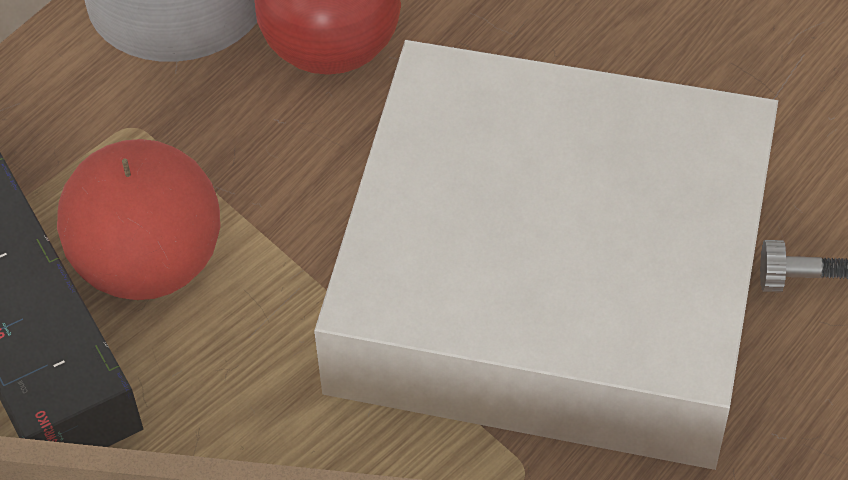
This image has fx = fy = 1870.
What's the range from the camera to pixel (508, 358)?
Roughly 78.5 cm from the viewpoint.
The box seen at (551, 253) is how far from pixel (548, 142)?
It's about 6.1 cm.
How far do you reckon pixel (532, 475) is from pixel (508, 358)?
Best guess: 6.2 cm.
